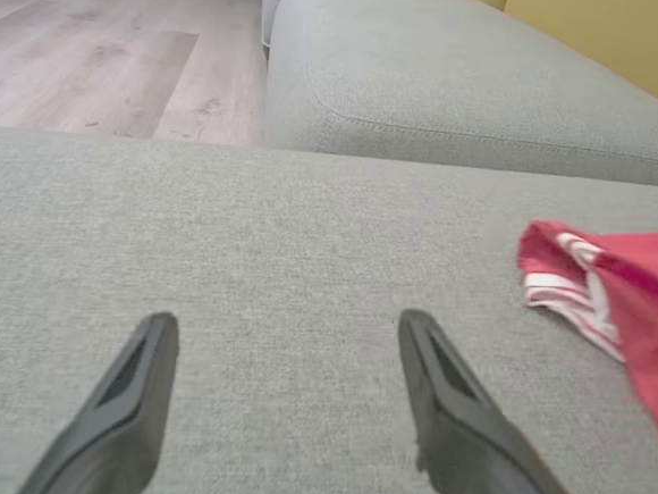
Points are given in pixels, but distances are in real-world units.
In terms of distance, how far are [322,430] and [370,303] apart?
0.228 feet

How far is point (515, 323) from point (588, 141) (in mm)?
481

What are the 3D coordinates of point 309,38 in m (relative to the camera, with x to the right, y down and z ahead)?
(-0.032, -0.319, 0.873)

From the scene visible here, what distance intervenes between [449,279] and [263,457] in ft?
0.420

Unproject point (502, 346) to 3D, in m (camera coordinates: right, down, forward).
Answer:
(0.067, 0.039, 0.220)

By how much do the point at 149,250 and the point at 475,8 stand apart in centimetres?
118.0

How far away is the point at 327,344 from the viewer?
0.205 m

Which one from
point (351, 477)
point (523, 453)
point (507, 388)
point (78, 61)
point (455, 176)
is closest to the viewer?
point (523, 453)

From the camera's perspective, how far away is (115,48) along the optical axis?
1865 mm

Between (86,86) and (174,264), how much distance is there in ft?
4.891

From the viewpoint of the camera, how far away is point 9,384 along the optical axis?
0.166m

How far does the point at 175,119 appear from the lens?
55.47 inches

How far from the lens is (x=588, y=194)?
0.392m

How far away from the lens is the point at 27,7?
216.9 cm

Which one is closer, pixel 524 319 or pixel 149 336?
pixel 149 336

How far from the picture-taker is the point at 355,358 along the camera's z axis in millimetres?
201

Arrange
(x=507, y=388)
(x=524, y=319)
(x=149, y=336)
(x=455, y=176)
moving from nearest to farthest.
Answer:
(x=149, y=336), (x=507, y=388), (x=524, y=319), (x=455, y=176)

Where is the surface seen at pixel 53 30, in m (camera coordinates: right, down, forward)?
(-0.979, -0.773, 1.940)

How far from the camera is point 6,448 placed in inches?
5.80

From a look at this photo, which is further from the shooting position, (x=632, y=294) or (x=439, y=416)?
(x=632, y=294)

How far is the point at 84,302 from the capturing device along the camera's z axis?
0.666 feet

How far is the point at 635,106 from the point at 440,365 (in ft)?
2.545
